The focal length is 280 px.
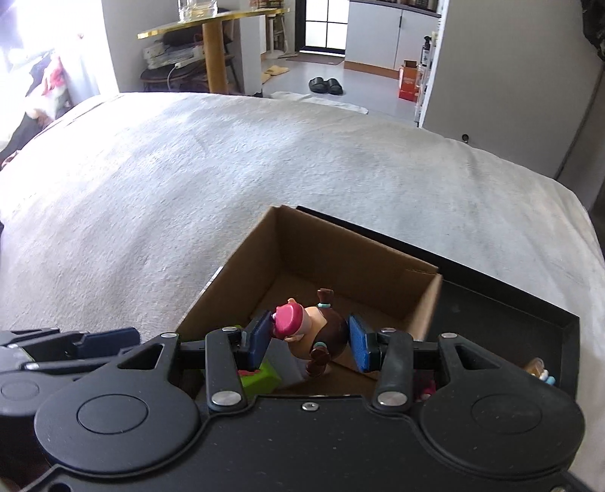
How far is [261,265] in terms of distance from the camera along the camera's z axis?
0.26 m

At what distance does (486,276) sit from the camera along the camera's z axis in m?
0.28

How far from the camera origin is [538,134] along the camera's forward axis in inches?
42.40

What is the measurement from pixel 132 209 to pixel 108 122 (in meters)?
0.54

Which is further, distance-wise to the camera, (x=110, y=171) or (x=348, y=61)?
(x=348, y=61)

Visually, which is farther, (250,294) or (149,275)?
(149,275)

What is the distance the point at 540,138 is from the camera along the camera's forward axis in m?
1.09

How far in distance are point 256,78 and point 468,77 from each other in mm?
1333

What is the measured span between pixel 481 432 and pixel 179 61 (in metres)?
1.65

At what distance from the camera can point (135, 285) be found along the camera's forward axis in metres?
0.30

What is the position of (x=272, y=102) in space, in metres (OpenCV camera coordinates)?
(-0.096, -0.373, 0.648)

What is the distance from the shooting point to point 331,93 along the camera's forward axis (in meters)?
1.81

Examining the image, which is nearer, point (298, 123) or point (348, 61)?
point (298, 123)

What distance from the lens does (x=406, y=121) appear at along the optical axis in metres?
1.60

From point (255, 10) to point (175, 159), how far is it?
0.60 metres

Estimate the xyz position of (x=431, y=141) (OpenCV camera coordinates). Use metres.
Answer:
(0.265, -0.235, 0.548)

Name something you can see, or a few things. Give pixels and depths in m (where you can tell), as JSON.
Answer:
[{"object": "open cardboard box", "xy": [423, 303]}, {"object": "shallow black tray", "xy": [529, 303], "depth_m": 0.267}]

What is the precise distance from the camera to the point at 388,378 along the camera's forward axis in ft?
0.21
